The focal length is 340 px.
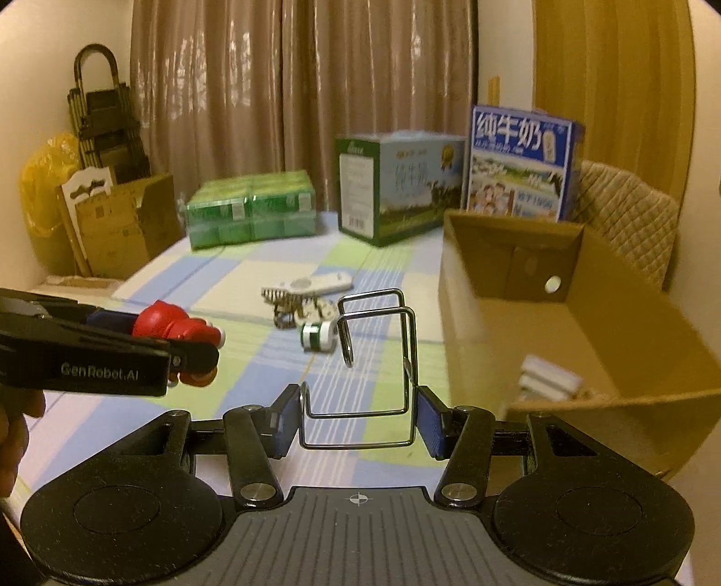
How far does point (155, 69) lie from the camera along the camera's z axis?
54.35 inches

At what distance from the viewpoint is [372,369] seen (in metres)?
0.364

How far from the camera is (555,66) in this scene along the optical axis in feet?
1.788

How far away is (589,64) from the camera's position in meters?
0.515

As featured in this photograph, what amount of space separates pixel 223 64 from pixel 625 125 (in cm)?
170.9

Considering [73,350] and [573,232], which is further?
[573,232]

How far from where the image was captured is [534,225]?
0.415 metres

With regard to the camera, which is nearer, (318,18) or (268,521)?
(268,521)

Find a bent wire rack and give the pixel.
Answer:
[411, 345]

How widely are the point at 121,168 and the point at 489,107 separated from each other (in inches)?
74.08

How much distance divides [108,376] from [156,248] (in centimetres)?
130.6

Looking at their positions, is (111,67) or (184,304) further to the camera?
(111,67)

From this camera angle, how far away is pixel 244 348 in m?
0.395

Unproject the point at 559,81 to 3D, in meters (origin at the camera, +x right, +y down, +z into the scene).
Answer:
(0.438, -0.476, 0.560)

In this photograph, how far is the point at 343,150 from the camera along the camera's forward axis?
611 millimetres

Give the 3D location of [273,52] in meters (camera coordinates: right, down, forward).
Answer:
(-0.401, -1.137, 1.287)

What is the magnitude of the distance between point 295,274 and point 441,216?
362 millimetres

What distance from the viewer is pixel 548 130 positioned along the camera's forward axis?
1.668 feet

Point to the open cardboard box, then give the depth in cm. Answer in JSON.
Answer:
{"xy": [589, 323], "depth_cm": 39.1}
